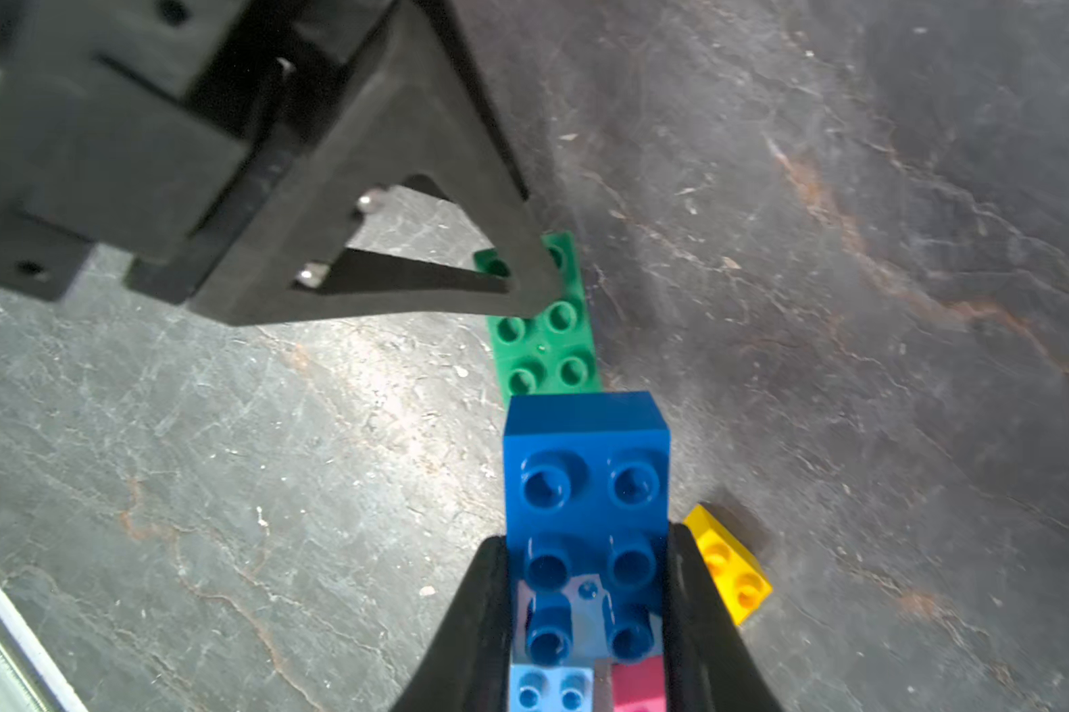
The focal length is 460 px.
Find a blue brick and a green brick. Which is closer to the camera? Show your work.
Blue brick: pixel (587, 447), depth ≈ 8.6 cm
Green brick: pixel (547, 363), depth ≈ 14.5 cm
Compare the depths: 8.6 < 14.5
Answer: blue brick
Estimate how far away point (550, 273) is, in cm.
13.0
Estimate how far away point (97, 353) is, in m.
0.19
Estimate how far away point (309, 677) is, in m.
0.20
